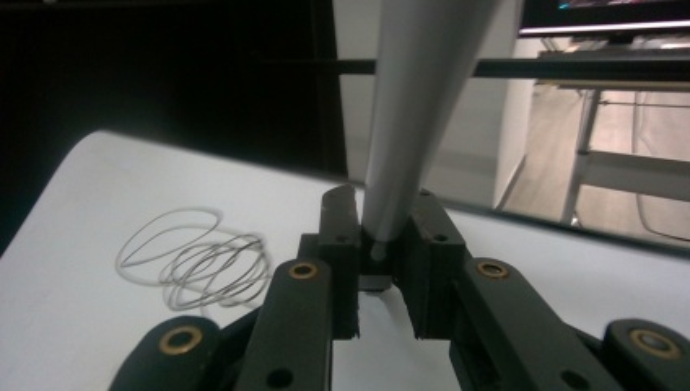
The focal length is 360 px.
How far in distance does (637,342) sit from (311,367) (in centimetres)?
5.1

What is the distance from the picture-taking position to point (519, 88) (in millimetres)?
1499

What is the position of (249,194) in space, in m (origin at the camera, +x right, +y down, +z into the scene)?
(-0.044, 0.000, 0.164)

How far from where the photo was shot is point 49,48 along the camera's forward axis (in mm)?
765

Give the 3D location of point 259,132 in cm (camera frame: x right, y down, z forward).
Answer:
(-32.1, -23.6, 133.9)

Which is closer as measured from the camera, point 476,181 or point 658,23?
point 658,23

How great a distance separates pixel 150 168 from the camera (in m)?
0.209

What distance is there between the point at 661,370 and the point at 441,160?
5.082 feet

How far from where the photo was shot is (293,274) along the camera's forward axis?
0.070m

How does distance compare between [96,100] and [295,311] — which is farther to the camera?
[96,100]

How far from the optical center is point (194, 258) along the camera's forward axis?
162 millimetres

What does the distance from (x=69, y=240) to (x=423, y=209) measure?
0.229 meters

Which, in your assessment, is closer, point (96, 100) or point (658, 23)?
point (96, 100)

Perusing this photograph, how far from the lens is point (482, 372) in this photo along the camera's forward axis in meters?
0.067

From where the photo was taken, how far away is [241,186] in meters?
0.168

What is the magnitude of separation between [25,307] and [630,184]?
1599 millimetres

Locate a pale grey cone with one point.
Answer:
(415, 98)

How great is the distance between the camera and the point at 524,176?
6.354ft
